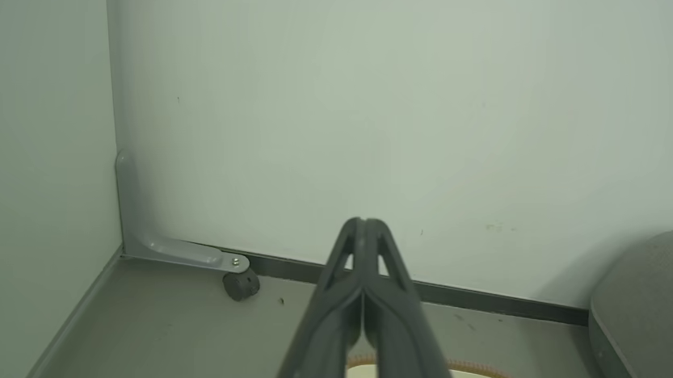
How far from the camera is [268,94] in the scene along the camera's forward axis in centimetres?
60.1

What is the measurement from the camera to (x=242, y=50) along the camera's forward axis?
571mm

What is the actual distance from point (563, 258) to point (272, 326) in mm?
570

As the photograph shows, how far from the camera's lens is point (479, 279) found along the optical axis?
2.528 feet

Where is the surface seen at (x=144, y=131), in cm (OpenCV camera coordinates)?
(-29.9, -8.9, 63.7)

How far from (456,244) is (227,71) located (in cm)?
49.1

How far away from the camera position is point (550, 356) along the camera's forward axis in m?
0.730

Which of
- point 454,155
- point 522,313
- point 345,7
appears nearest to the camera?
point 345,7

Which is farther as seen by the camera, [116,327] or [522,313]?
[522,313]

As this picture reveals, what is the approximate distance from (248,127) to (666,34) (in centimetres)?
61.9

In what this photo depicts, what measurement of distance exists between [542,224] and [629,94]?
0.254m

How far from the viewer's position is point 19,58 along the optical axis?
1.268ft

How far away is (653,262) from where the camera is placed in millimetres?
615

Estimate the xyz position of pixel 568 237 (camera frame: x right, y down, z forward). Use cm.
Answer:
(43.8, 9.2, 70.7)

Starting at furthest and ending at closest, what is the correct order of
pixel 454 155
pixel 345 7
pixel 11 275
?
pixel 454 155 → pixel 345 7 → pixel 11 275

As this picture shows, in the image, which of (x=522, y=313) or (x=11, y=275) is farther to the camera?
(x=522, y=313)

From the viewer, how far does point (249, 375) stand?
59.7 cm

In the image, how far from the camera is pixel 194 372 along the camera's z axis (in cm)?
58.5

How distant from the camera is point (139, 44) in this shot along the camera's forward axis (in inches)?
22.44

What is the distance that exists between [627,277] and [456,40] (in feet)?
1.704

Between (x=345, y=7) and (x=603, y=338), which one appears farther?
(x=603, y=338)

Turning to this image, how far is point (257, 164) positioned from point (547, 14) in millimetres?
478

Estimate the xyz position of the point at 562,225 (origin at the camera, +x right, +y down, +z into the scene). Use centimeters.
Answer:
(41.9, 6.8, 69.4)
